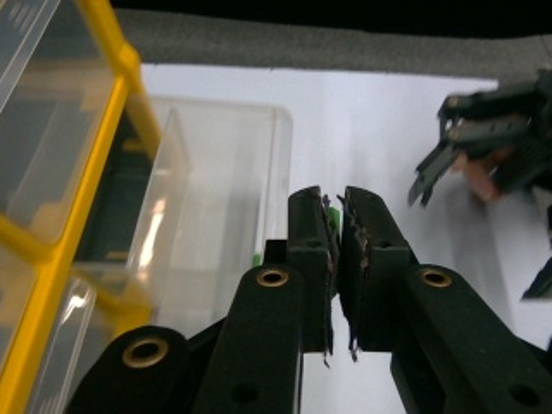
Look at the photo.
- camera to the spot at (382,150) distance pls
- about 35.6 cm
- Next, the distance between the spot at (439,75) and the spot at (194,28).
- about 88.2 cm
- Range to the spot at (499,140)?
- about 22.4 cm
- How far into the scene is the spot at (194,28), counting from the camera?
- about 135.2 cm
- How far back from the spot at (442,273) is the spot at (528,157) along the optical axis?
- about 18.2 cm
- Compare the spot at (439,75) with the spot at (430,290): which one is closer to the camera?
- the spot at (430,290)
